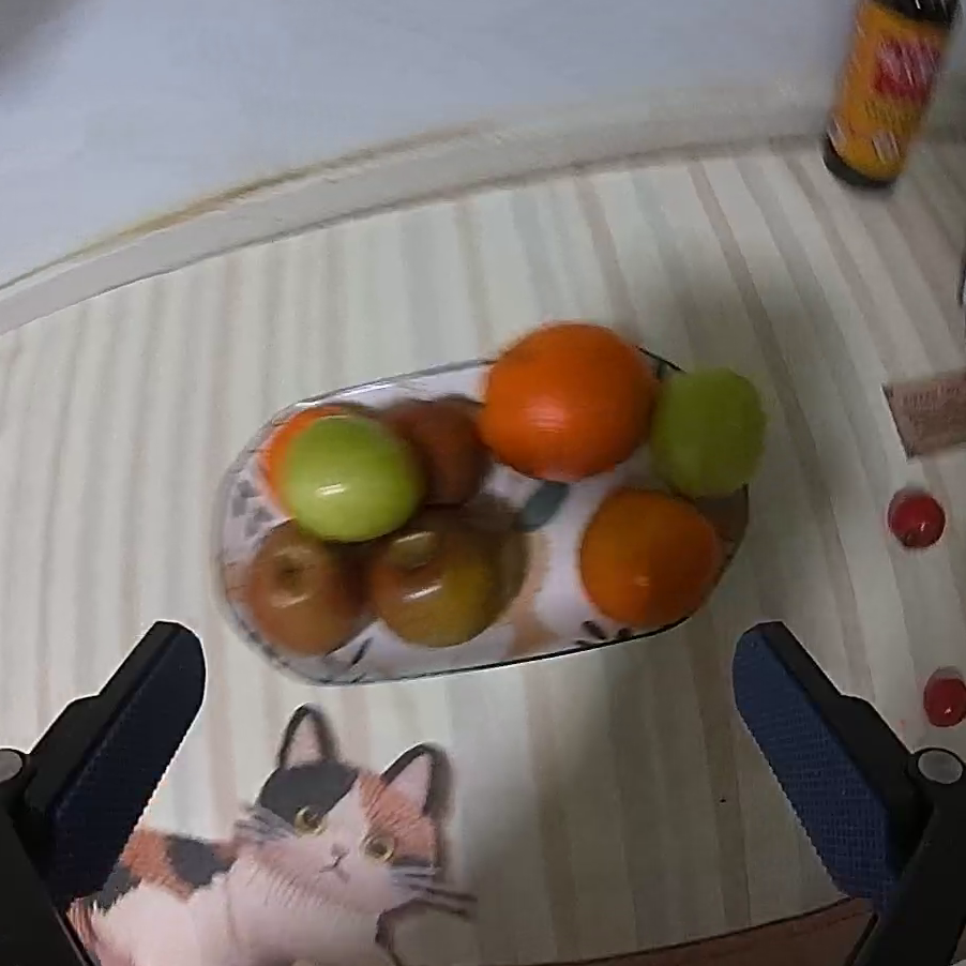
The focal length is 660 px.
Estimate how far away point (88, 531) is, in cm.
38.6
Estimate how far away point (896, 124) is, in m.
0.323
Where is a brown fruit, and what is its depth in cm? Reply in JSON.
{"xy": [439, 431], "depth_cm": 30.7}
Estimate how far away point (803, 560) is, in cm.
30.4
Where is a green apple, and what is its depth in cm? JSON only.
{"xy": [350, 474], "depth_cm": 26.5}
